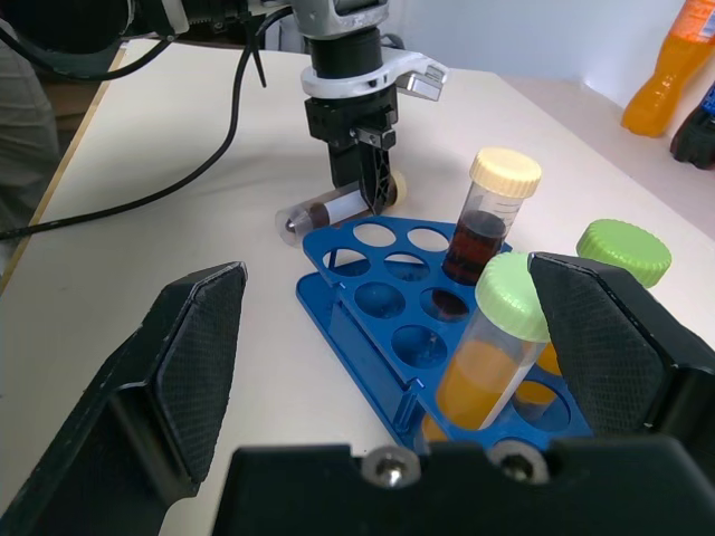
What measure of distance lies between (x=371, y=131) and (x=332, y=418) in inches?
7.34

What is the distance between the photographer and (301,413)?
9.23 inches

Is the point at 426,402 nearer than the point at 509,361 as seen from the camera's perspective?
No

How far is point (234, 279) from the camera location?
0.094 m

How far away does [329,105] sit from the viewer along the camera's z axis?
0.304 metres

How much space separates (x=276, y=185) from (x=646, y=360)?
356mm

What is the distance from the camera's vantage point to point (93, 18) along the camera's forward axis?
23.9 centimetres

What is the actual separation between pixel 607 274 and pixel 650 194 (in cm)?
53.0

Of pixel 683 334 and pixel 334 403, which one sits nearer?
pixel 683 334

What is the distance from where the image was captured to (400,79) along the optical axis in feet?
1.064

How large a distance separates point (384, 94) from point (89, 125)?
0.307 meters

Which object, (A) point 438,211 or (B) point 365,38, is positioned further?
(A) point 438,211

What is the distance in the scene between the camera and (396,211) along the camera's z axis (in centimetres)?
39.1

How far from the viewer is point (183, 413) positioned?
0.067 meters

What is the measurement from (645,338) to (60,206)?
1.247 ft

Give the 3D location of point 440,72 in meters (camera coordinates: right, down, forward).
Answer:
(0.067, -0.148, 0.337)

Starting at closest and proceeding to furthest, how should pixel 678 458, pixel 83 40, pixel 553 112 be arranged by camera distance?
pixel 678 458 < pixel 83 40 < pixel 553 112

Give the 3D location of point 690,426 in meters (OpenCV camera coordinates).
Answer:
(0.047, 0.023, 0.061)

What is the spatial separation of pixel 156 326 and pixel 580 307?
0.074 m

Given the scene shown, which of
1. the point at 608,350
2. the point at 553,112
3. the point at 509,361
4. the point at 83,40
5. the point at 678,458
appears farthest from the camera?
the point at 553,112

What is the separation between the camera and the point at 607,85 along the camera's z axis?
784 millimetres

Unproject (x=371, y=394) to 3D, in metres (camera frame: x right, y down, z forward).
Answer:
(0.010, 0.071, 0.240)

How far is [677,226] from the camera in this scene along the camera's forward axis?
1.506ft
